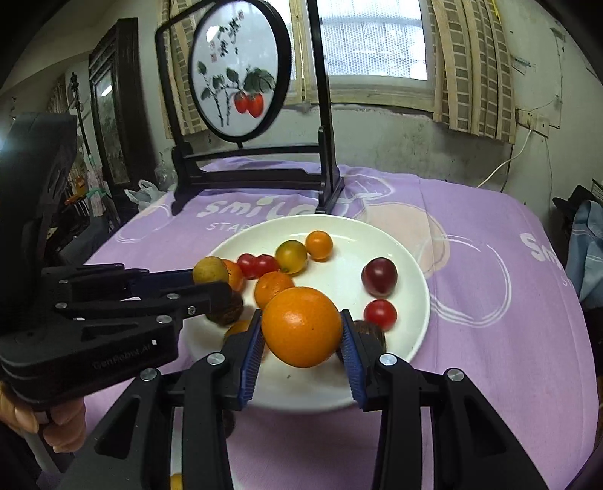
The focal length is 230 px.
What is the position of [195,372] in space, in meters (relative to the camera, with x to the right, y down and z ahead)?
(-0.036, 0.039, 0.066)

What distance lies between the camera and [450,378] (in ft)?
0.20

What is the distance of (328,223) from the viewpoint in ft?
1.03

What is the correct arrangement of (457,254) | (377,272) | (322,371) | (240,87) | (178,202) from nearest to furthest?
(322,371) < (377,272) < (457,254) < (240,87) < (178,202)

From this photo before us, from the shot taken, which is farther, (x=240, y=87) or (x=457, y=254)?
(x=240, y=87)

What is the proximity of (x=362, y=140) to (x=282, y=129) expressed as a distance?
367 millimetres

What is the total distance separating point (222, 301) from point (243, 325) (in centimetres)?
5.4

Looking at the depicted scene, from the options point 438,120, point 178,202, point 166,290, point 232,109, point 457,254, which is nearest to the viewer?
point 166,290

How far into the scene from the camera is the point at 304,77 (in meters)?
0.76

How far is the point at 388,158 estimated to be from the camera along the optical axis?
34.84 inches

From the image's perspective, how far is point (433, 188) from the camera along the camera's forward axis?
38.8cm

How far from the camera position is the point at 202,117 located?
0.41m

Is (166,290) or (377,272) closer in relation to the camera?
(166,290)

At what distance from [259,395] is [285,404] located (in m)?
0.03

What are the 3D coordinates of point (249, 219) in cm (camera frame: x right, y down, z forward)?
(-9.0, -6.4, 37.9)

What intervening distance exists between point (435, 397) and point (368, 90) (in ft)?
3.31

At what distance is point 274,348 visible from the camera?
9.9 centimetres

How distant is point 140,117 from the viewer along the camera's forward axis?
40.31 inches

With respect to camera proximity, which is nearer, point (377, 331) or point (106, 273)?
point (106, 273)

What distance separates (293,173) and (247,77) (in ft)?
0.64

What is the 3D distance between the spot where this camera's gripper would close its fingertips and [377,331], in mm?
81

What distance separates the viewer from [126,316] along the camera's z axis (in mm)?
76

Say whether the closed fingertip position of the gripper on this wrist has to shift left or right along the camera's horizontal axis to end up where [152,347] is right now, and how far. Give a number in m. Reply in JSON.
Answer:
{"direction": "left", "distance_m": 0.056}

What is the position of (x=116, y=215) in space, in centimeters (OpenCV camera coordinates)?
(-155.8, -35.2, 145.4)

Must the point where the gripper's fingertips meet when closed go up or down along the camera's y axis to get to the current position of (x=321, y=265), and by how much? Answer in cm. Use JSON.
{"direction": "up", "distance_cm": 2.6}

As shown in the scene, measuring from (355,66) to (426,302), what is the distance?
100.1 centimetres

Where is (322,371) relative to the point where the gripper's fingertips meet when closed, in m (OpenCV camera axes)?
(0.016, 0.061, 0.053)
